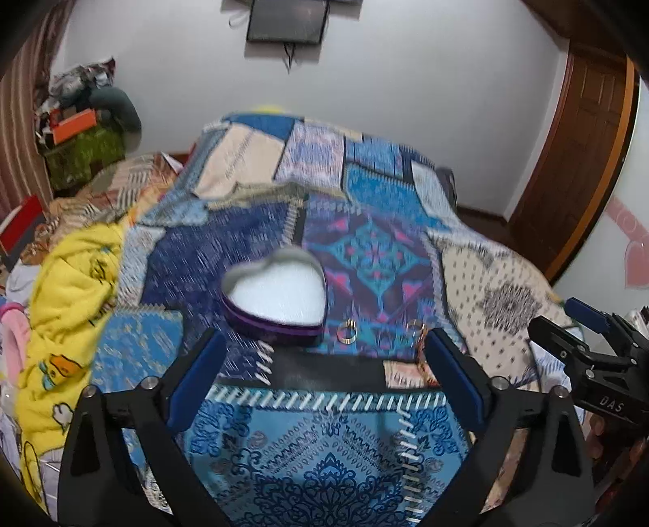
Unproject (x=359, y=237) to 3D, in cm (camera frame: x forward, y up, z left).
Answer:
(32.5, 3.1, -4.5)

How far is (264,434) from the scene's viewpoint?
0.149m

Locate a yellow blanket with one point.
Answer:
(68, 291)

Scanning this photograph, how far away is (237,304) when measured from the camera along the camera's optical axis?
207 millimetres

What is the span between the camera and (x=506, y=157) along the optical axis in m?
1.481

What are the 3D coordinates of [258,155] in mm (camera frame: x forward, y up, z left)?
(583, 271, 170)

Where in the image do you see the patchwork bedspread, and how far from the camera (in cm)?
[324, 465], 13.3 cm

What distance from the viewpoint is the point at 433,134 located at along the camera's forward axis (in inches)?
54.56

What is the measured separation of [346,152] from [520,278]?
57.2cm

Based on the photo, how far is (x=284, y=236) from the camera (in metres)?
0.306

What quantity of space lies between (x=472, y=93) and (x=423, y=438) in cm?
183.7

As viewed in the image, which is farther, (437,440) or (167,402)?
(437,440)

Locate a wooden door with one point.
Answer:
(568, 162)

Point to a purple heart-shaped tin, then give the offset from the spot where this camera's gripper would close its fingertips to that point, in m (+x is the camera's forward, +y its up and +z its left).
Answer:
[278,298], offset (0.087, 0.002, 0.042)

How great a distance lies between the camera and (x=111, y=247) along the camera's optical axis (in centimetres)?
31.8

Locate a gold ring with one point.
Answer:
(347, 331)

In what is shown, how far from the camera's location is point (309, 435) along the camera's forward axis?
5.91 inches

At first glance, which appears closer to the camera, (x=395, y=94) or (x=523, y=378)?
(x=523, y=378)

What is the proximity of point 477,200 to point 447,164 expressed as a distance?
1.643 ft

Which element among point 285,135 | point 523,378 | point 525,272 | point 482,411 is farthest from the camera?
point 285,135

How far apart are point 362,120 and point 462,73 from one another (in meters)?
0.779

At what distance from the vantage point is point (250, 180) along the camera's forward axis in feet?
1.736
